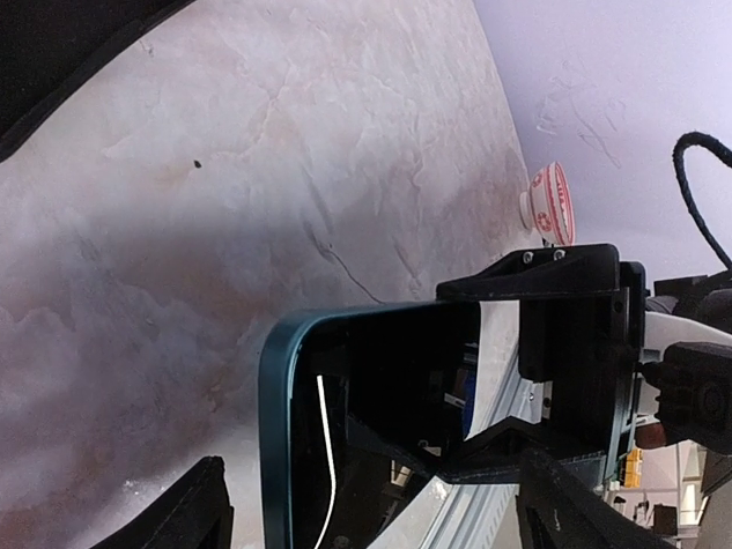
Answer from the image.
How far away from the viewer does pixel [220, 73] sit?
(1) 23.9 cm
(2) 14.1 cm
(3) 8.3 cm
(2)
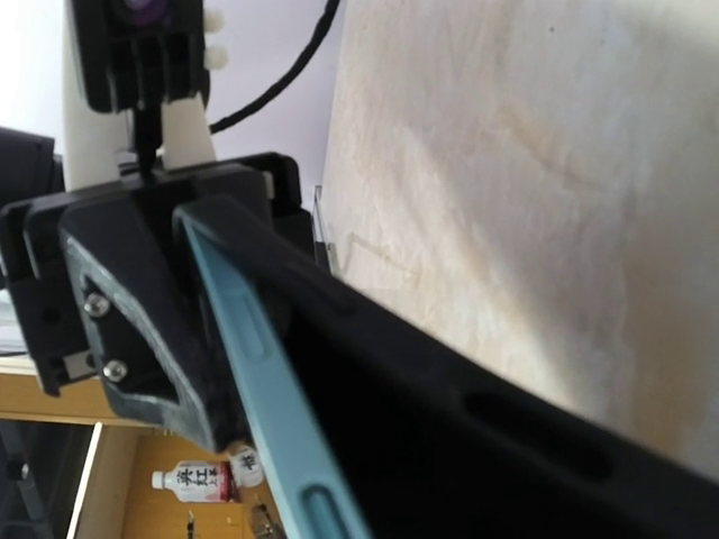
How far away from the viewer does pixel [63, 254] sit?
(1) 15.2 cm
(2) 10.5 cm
(1)
